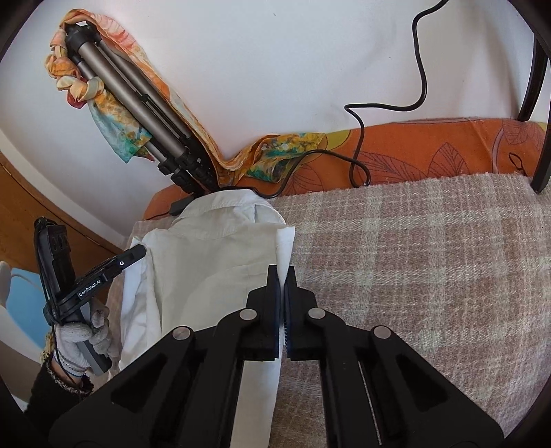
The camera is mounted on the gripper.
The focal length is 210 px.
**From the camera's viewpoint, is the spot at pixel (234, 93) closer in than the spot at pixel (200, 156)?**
Yes.

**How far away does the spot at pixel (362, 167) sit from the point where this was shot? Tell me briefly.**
16.2 cm or so.

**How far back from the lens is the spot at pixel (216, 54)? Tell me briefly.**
Approximately 15.5 cm.

